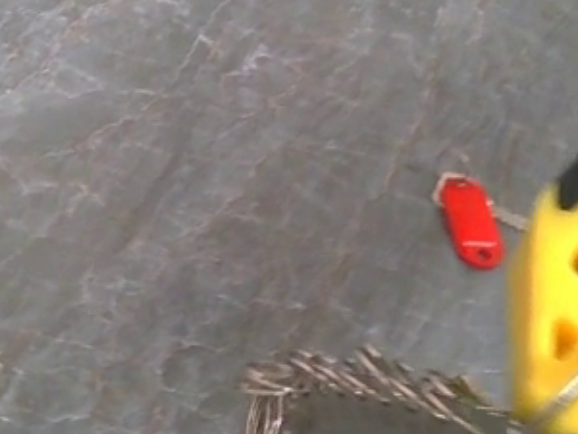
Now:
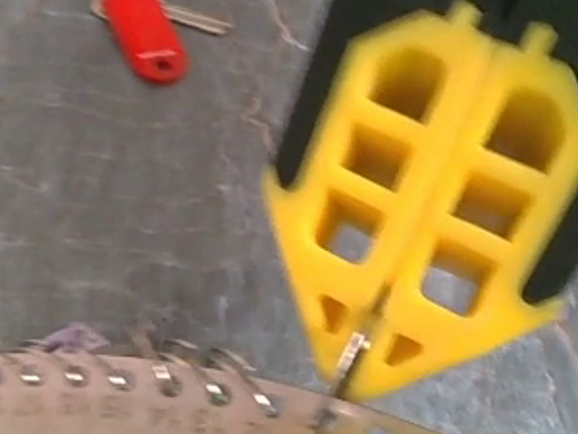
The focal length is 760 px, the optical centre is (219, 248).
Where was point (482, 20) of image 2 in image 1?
moved
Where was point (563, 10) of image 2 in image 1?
out of view
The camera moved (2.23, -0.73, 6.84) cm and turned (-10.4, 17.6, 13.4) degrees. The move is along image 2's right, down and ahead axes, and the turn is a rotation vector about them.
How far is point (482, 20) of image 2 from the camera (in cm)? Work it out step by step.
In image 1: it moved, so can't triangulate
Depth ≈ 11.0 cm
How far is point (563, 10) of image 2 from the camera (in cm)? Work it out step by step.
In image 1: out of view, so can't triangulate
Depth ≈ 10.5 cm
